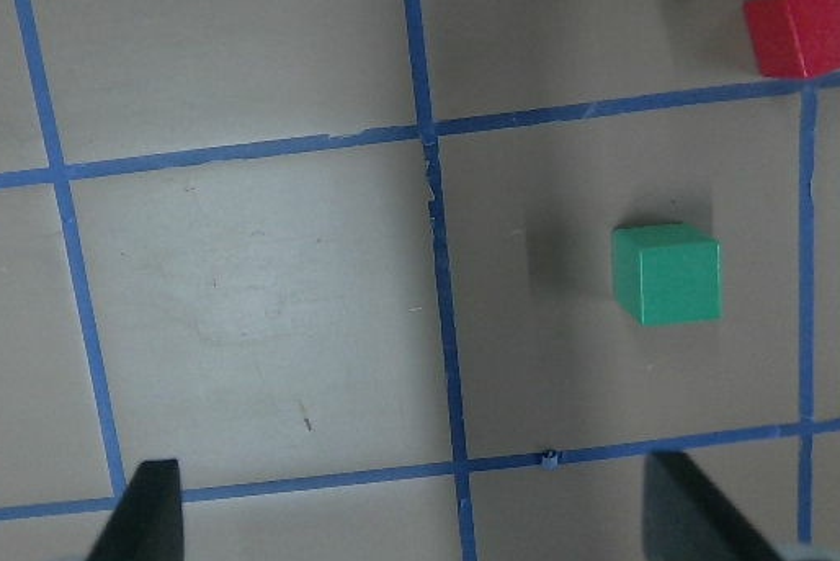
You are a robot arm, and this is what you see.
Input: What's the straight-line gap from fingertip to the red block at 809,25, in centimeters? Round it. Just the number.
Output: 39
